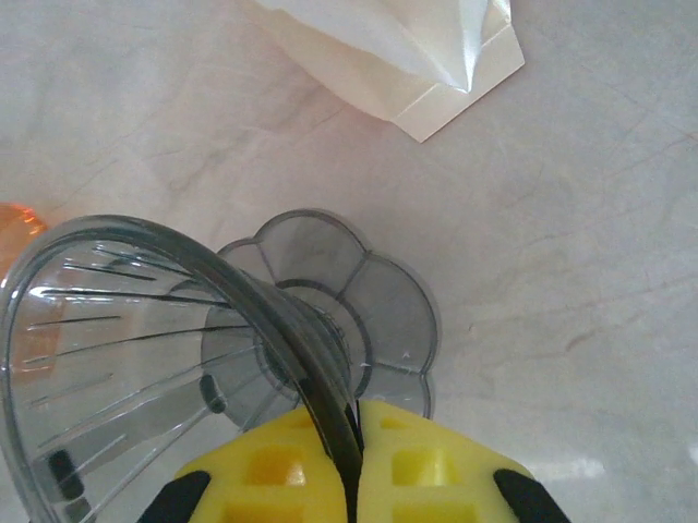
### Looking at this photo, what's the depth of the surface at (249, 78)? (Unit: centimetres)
~19.2 centimetres

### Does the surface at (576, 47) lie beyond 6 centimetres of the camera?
Yes

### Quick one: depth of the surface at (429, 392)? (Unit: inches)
~7.0 inches

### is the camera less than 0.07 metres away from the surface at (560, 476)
No

